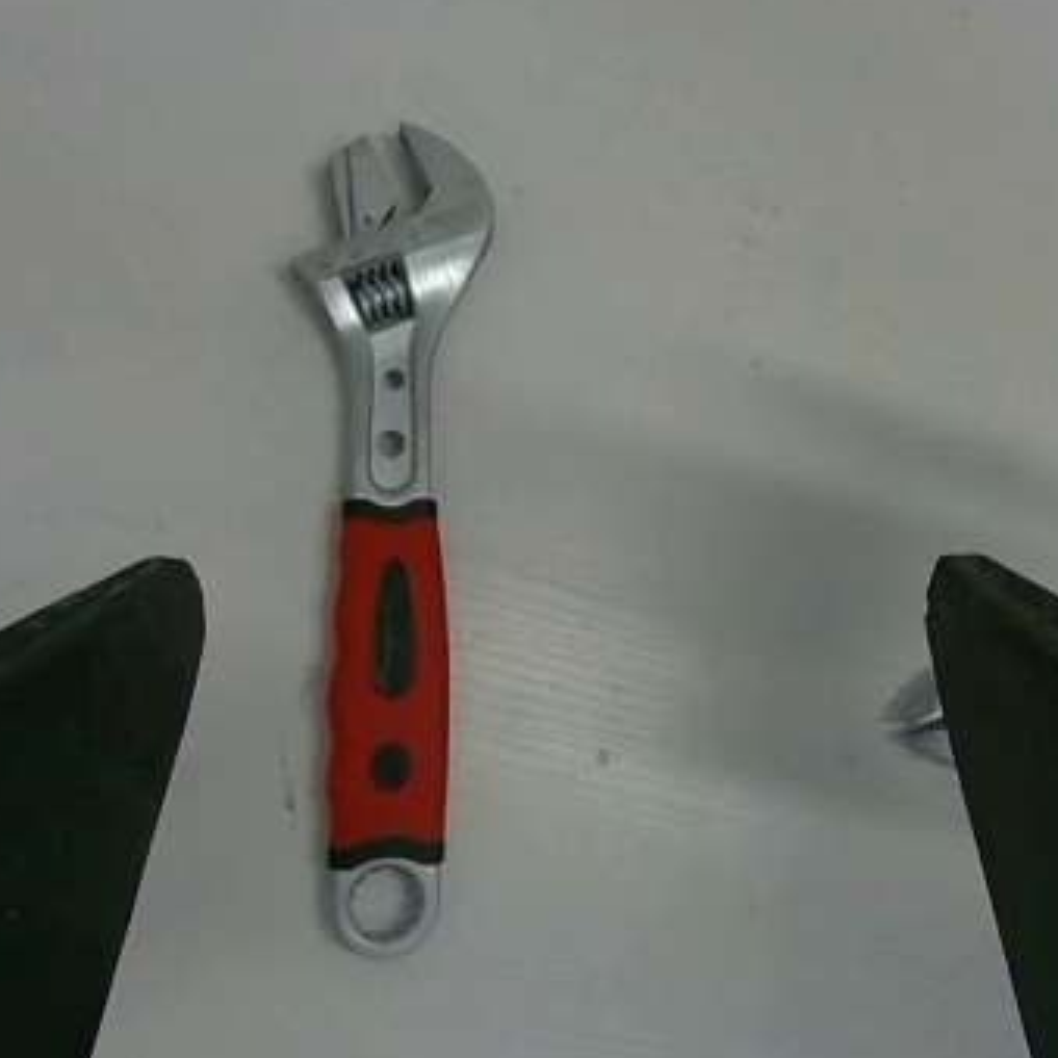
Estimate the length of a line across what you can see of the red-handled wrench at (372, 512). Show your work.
Physical size ~ 24.8 cm
Edge pixels: (340, 931), (402, 128)
Size in the image = sqrt((402 - 340)**2 + (931 - 128)**2) = 805 px
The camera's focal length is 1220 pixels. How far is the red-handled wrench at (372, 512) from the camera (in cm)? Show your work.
Depth = focal length * physical size / size in the image = 1220 * 24.8 / 805 = 37.6 cm
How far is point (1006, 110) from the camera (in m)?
0.478
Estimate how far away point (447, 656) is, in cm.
36.7
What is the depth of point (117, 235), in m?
0.374
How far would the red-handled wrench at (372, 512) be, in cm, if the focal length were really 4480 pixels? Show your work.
Depth = focal length * physical size / size in the image = 4480 * 24.8 / 805 = 138.0 cm
